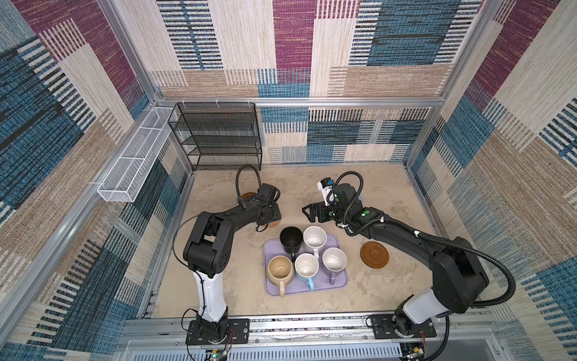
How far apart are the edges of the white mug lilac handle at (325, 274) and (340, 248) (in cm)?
10.6
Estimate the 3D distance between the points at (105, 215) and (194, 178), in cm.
52.5
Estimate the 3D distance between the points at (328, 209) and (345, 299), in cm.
33.7
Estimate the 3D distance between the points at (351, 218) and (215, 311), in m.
0.457
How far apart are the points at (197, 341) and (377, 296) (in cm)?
62.3
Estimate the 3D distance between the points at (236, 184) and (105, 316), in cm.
56.4
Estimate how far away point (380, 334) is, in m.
0.739
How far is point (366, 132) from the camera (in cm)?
112.1
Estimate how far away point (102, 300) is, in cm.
68.5
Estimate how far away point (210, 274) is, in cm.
52.7
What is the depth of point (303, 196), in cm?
110.1
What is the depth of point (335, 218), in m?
0.739
